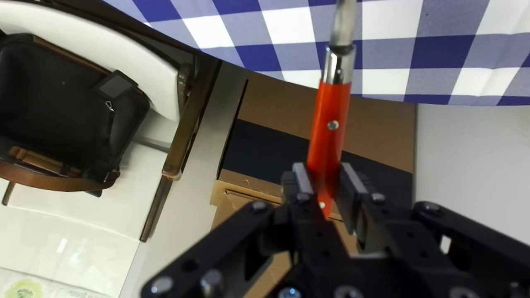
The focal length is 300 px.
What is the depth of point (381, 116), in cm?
89.8
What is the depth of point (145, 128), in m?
1.052
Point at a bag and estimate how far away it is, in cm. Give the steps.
Position in the image: (74, 106)
Endpoints: (27, 185), (80, 57)
Apparent size = sqrt((80 - 27)^2 + (185 - 57)^2) = 139 px
Actual size ≈ 33.9 cm
Depth = focal length * actual size / apparent size = 300 * 33.9 / 139 = 73.2 cm
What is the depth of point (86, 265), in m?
1.011
